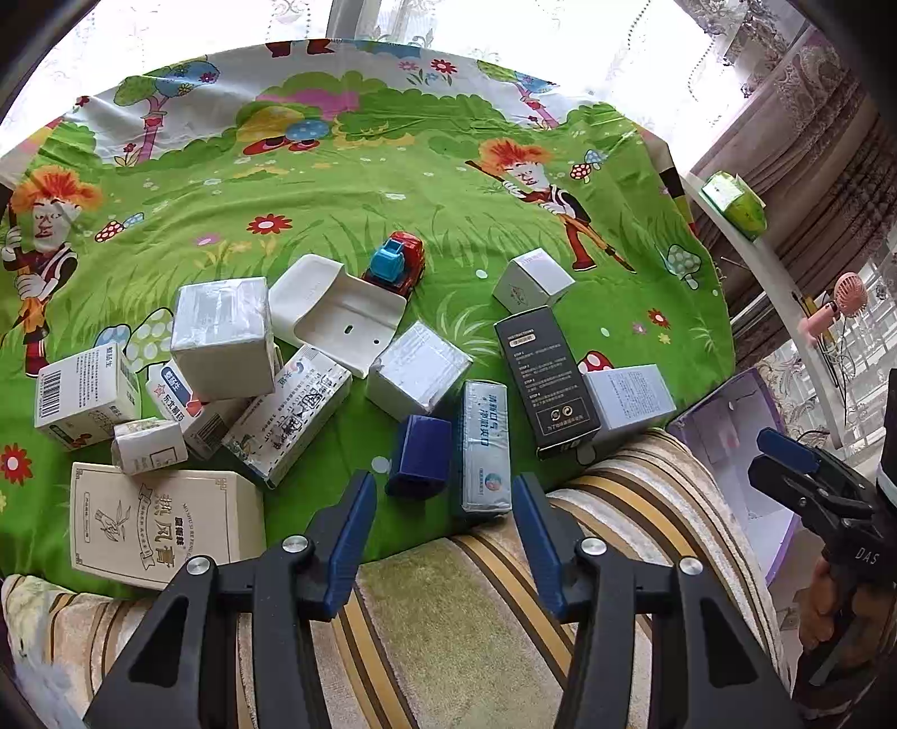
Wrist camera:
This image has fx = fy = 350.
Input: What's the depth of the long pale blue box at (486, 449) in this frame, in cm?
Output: Maybe 17.2 cm.
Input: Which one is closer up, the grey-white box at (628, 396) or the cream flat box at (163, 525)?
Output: That's the cream flat box.
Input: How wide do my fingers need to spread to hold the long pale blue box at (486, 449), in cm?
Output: Probably around 2.6 cm.
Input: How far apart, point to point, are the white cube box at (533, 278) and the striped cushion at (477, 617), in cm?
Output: It's about 21.1 cm.
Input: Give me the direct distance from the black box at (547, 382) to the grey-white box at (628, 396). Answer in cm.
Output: Around 7.0 cm, point to point.
